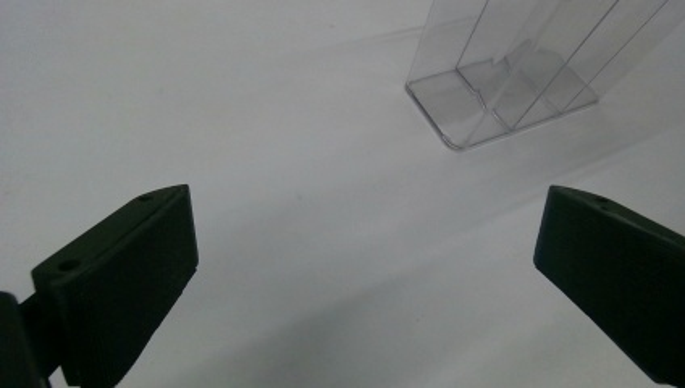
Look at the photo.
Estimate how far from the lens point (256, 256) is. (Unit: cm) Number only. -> 16
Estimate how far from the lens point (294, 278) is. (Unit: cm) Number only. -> 16
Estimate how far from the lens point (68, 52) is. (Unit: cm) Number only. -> 21
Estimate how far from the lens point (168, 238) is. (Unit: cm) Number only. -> 8
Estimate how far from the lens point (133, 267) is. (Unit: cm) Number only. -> 7
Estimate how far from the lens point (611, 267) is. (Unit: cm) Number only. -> 7
